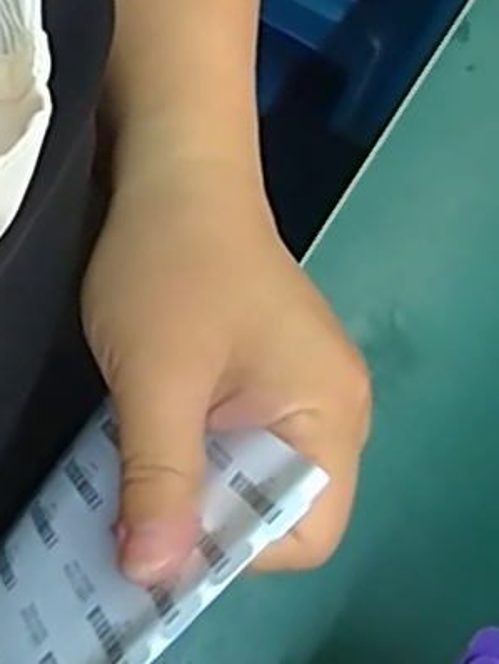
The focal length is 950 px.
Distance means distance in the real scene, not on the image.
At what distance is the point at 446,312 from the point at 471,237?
3.3 cm

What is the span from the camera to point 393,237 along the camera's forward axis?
1.238 ft

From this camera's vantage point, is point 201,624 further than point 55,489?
Yes

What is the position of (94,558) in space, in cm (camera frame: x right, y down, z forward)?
(-4.0, 5.8, 24.1)

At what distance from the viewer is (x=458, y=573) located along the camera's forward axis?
13.86 inches

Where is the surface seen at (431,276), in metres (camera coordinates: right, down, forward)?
(0.068, -0.022, 0.380)

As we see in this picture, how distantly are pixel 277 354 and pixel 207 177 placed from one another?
5.5cm

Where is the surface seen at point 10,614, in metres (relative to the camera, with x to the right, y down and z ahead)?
(-0.063, 0.074, 0.244)

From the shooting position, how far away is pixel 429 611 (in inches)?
13.54

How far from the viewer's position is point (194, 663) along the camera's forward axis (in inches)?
12.53

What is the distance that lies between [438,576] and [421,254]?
0.392 ft

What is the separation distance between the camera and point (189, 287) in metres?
0.235

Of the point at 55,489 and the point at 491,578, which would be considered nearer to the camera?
the point at 55,489

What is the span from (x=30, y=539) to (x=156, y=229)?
0.307 feet

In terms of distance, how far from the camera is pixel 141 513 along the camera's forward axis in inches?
8.82

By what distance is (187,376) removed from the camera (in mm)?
231

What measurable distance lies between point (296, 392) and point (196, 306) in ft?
0.104

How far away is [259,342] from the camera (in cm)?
23.2

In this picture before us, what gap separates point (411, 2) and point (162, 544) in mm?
865

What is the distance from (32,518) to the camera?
26.7 centimetres
